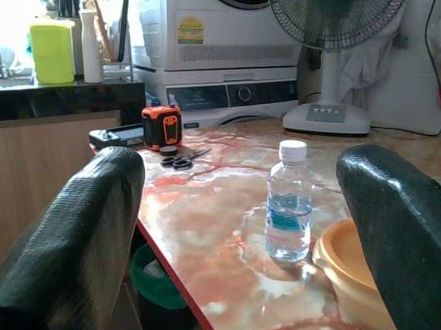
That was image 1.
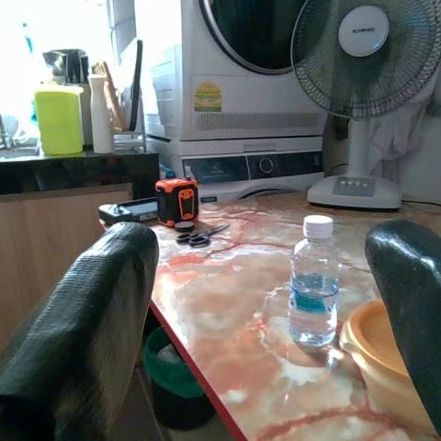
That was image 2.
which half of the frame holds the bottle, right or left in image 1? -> right
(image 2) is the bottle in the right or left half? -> right
